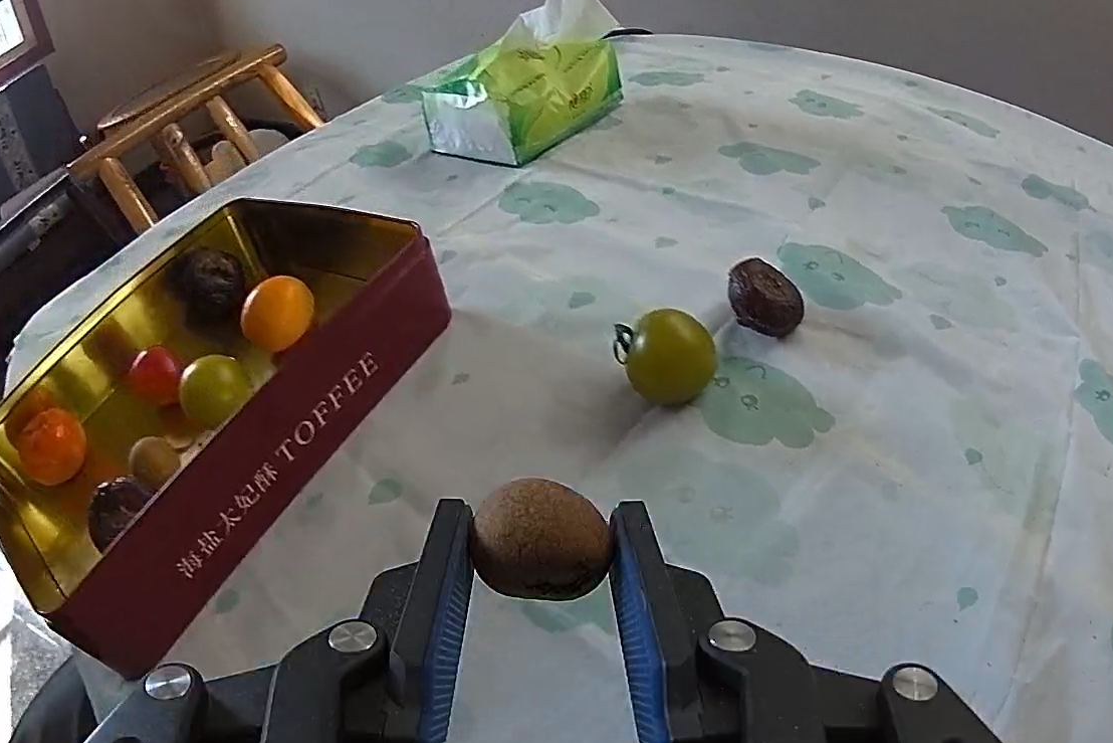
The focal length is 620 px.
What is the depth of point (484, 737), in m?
0.16
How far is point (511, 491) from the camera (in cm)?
11.5
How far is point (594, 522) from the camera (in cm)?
11.2
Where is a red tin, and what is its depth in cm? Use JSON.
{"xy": [263, 484], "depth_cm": 22.0}
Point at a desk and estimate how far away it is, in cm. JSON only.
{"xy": [996, 484], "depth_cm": 18.3}
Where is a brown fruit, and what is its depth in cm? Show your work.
Pixel: (541, 549)
Edges: (469, 539), (612, 539)
Size in the image = 612 - 469 = 143 px
Physical size ≈ 2.6 cm
Distance from the camera = focal length · physical size / size in the image = 620 · 2.6 / 143 = 11.3 cm
